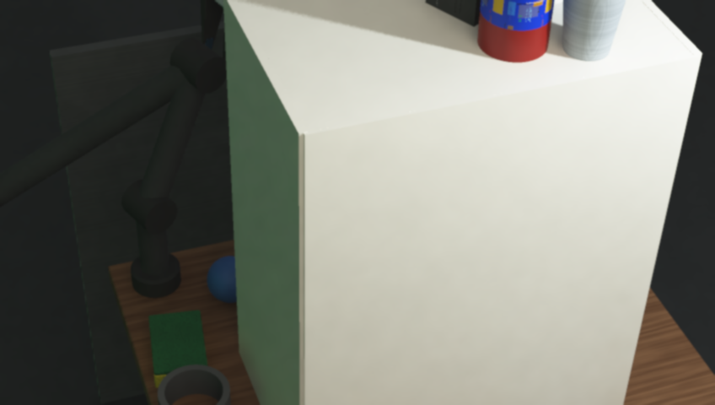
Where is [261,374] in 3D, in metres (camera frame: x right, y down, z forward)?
(-0.124, 0.222, 1.776)

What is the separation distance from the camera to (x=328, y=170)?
137.5 centimetres

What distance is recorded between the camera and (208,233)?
246.6 cm

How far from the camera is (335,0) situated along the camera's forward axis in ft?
4.999

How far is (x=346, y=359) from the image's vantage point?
1564 mm

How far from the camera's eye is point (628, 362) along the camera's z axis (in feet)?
5.774

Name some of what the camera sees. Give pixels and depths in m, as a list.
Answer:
- ball [223,279]: 1.933 m

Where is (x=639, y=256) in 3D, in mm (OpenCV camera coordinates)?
(336, 64, 1632)

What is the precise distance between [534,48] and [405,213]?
219 mm

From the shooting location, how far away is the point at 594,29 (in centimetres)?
141.3

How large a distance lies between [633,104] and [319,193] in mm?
356

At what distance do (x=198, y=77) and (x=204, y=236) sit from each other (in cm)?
70.7

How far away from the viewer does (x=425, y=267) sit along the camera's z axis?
1.514m

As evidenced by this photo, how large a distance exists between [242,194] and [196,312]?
318 mm

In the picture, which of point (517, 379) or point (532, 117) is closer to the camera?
point (532, 117)

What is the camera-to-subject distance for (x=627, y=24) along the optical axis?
59.07 inches

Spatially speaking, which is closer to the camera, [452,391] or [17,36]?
[452,391]

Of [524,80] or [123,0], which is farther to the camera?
[123,0]
